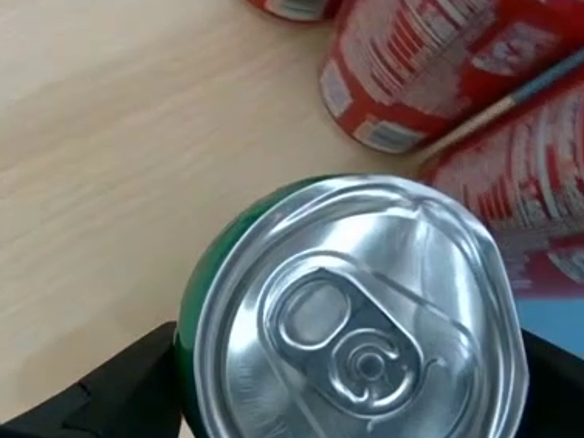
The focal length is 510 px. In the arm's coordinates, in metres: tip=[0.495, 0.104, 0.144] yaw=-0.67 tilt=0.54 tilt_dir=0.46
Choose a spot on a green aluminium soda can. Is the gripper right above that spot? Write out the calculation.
Green aluminium soda can: at (347, 339)
Spot straight below the gripper: (345, 349)
Offset right in the image ≈ -0.011 m
Offset up in the image ≈ 0.003 m
Image right, in the arm's axes = (cos(yaw), sin(yaw)) = (cos(-0.67), sin(-0.67)) = (0.784, -0.621)
Image up, in the arm's axes = (-sin(yaw), cos(yaw)) = (0.621, 0.784)
Move = offset right × image right + offset up × image up = -0.011 × (0.784, -0.621) + 0.003 × (0.621, 0.784) = (-0.007, 0.009) m
New position = tip + move = (0.495, 0.104) + (-0.007, 0.009) = (0.488, 0.113) m
Length of the move = √((-0.007)² + 0.009²) = 0.011 m
Lined up (within 0.02 m)? 0.011 < 0.02, so yes
